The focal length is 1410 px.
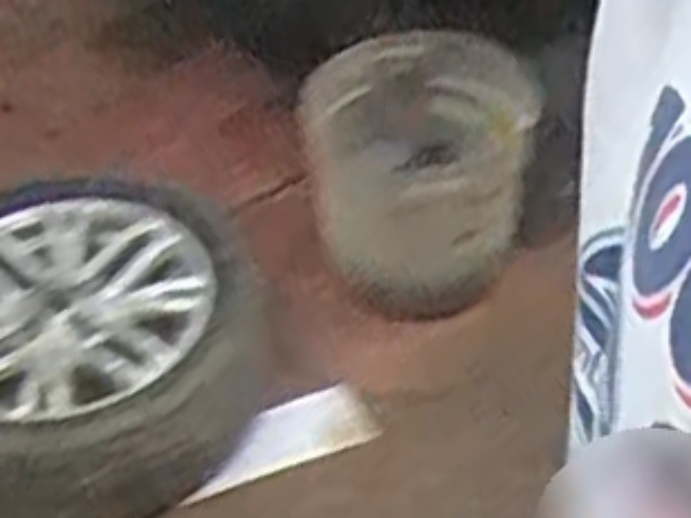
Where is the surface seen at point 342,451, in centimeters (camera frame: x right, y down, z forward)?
(-0.5, 25.8, 188.1)

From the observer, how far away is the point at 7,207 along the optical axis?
1992 millimetres

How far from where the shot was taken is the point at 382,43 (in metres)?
2.046

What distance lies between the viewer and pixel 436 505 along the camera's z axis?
1732 millimetres

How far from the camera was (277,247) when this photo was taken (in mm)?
2004

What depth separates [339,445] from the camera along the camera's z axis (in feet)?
6.294

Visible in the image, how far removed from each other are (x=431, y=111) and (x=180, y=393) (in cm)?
56.9

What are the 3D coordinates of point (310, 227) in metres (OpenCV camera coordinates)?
(-0.052, -0.046, 2.088)

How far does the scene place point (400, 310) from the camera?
6.625ft

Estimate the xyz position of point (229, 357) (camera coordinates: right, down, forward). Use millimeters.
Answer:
(-152, 130, 1850)

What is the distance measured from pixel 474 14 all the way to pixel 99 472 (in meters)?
0.848

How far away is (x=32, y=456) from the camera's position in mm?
1713

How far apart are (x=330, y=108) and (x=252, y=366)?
385 mm

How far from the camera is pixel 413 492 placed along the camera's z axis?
1743 mm

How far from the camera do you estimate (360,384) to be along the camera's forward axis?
1.996m
